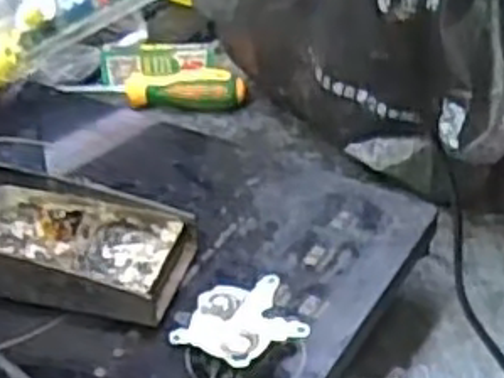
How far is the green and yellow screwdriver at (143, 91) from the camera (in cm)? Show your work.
Opposite edges: (60, 89), (247, 89)
True size across the view ≈ 14.2 cm
Size in the image = 247 − 60 = 187 px
Focal length ≈ 970 px
Depth = focal length × true size ÷ size in the image = 970 × 14.2 ÷ 187 = 73.7 cm
